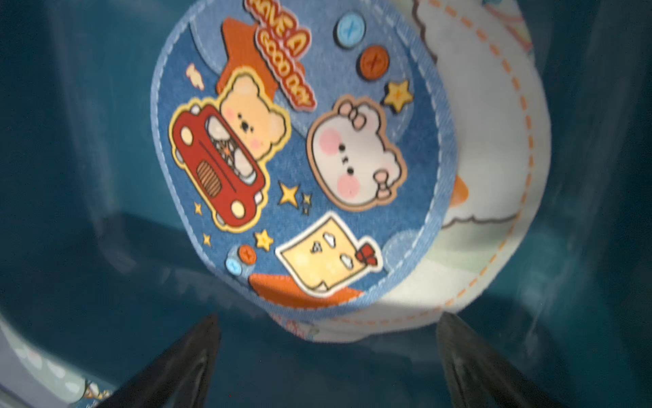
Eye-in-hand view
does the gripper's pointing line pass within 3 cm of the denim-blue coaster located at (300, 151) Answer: No
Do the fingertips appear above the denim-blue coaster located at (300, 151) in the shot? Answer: No.
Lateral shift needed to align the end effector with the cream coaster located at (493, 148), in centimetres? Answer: It's 7.6 cm to the right.
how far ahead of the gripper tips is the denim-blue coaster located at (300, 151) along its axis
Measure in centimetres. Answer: That'd be 5.7 cm.
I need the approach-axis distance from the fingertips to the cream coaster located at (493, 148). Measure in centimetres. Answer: I'd say 4.1 cm.
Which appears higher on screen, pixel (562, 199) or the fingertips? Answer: Pixel (562, 199) is higher in the shot.
